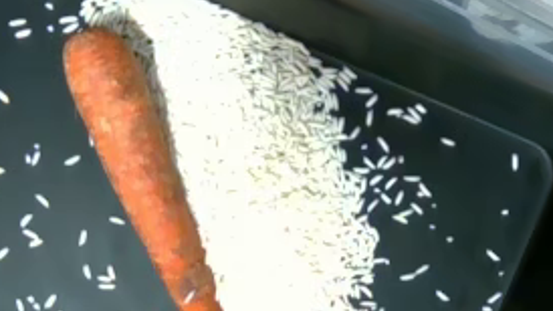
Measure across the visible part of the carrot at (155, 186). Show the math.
True size ~ 2.4 cm
Edge pixels: (122, 199), (180, 177)
Size in pixels = sqrt((180 - 122)**2 + (199 - 177)**2) = 62 px
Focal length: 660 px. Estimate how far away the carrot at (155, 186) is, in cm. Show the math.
Distance from the camera = focal length * true size / size in pixels = 660 * 2.4 / 62 = 25.5 cm
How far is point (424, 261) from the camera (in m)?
0.28
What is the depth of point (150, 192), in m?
0.25
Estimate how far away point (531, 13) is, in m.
0.18
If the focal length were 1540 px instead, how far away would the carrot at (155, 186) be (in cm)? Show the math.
Distance from the camera = focal length * true size / size in pixels = 1540 * 2.4 / 62 = 59.6 cm
